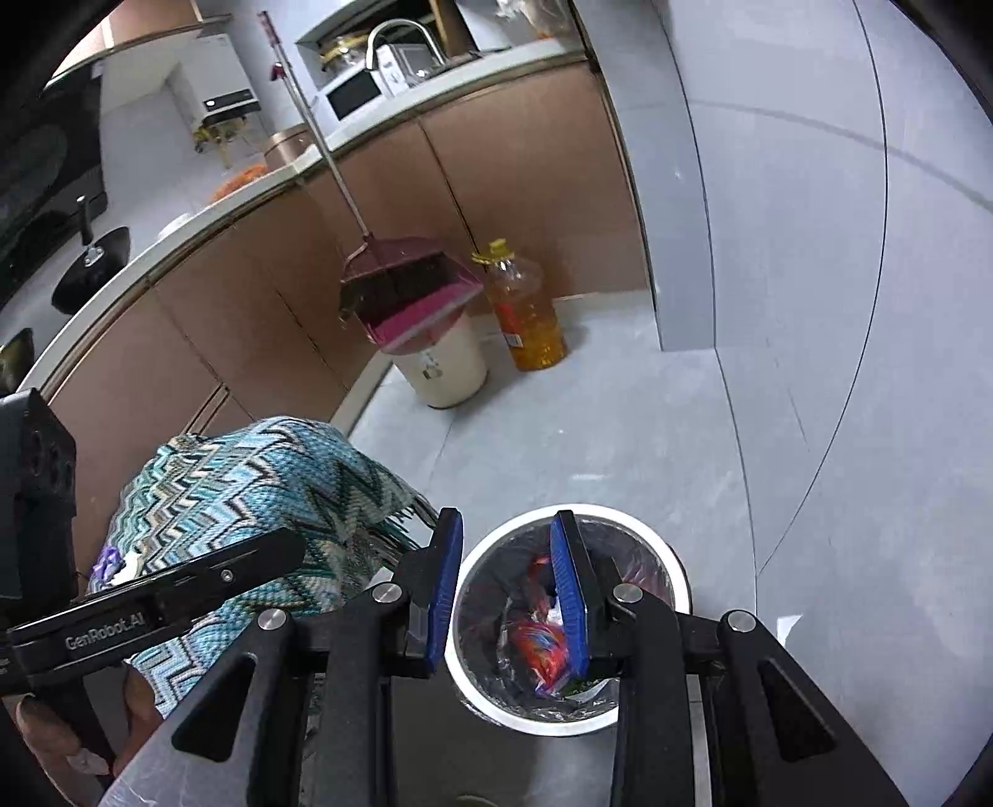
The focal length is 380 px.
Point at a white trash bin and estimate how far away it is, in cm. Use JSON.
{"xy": [446, 374], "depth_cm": 95.4}
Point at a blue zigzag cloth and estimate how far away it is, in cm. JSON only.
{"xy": [205, 494], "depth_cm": 30.5}
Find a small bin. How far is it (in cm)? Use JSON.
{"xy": [494, 690], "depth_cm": 31.1}
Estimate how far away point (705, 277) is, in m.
0.72
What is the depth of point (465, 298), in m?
0.83
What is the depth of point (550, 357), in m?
1.00
